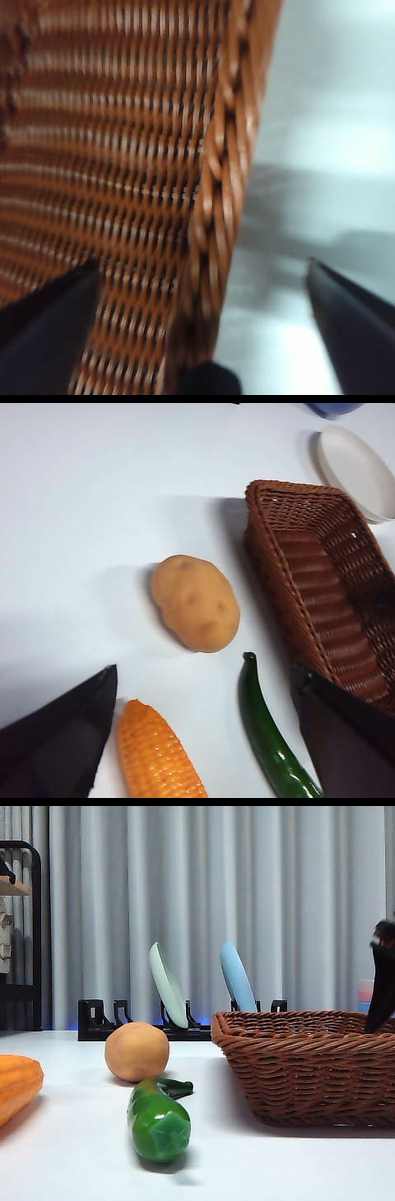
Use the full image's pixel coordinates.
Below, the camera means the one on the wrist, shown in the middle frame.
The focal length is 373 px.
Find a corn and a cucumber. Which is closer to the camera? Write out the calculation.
Corn: pixel (157, 753), depth: about 24.8 cm
Cucumber: pixel (268, 733), depth: about 31.8 cm
Depths: 24.8 < 31.8
Closer: corn
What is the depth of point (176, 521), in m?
0.414
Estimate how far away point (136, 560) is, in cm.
36.6
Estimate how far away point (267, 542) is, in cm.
36.5
